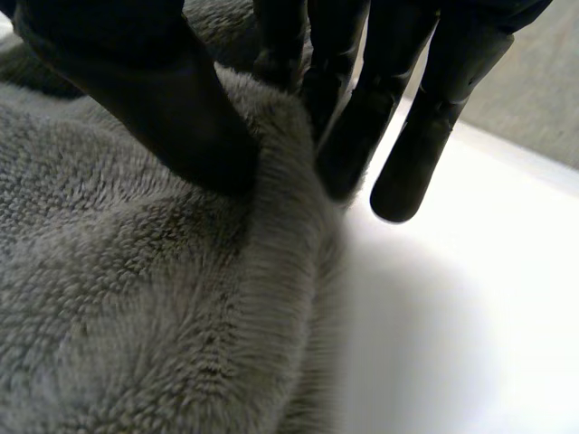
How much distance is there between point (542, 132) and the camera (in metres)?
0.518

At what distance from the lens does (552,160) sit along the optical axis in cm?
51.0

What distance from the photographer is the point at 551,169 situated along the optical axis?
0.469 meters

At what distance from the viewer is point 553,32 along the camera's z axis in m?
0.494

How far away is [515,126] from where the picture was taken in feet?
1.793

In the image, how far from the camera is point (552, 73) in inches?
19.72

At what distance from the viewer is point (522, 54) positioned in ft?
1.731

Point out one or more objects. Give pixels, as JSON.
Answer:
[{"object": "table", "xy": [470, 298]}]
